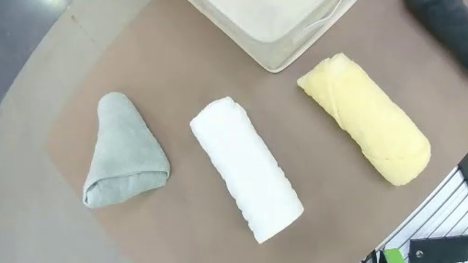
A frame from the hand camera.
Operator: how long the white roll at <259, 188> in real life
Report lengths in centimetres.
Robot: Approximately 20.6 centimetres
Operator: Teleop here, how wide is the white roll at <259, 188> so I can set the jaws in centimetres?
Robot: Approximately 7.9 centimetres
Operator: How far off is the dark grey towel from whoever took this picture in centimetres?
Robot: Approximately 41.6 centimetres
